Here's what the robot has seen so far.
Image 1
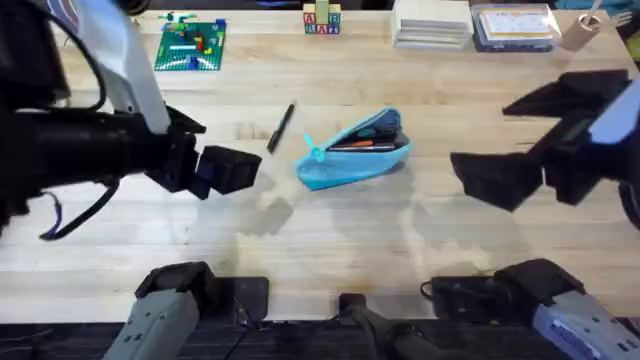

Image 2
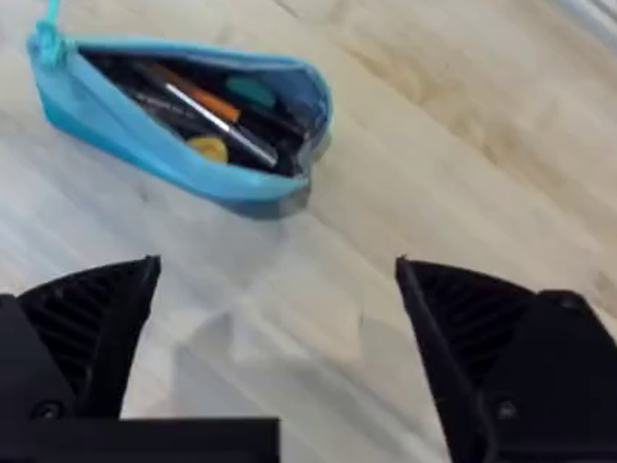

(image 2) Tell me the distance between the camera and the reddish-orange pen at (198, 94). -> 403 millimetres
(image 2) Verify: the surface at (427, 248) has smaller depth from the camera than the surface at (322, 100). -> no
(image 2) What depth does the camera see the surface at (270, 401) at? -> 410 millimetres
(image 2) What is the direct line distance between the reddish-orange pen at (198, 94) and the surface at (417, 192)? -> 199 millimetres
